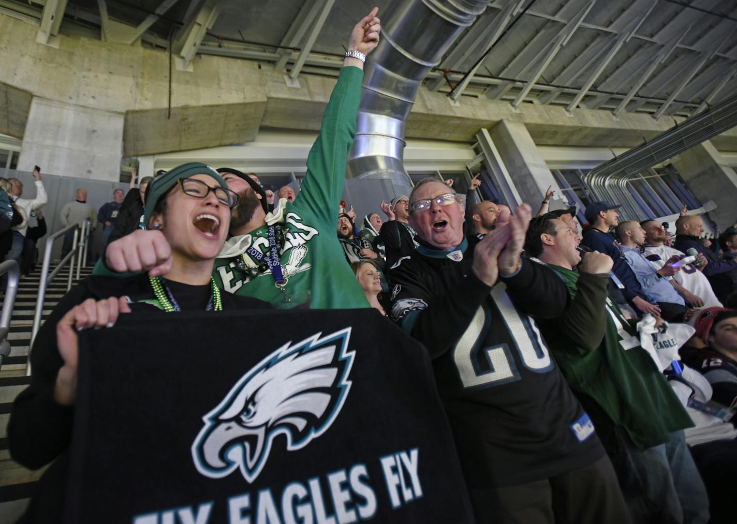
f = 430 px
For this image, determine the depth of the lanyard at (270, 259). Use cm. Depth: 137.9 centimetres.
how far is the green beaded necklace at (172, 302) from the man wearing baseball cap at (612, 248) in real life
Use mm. Around 2829 millimetres.
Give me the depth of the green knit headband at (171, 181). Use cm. 112.5 centimetres from the camera.
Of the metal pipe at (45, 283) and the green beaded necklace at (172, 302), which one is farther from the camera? The metal pipe is the farther one.
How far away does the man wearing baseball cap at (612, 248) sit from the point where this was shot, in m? 2.899 metres or so.
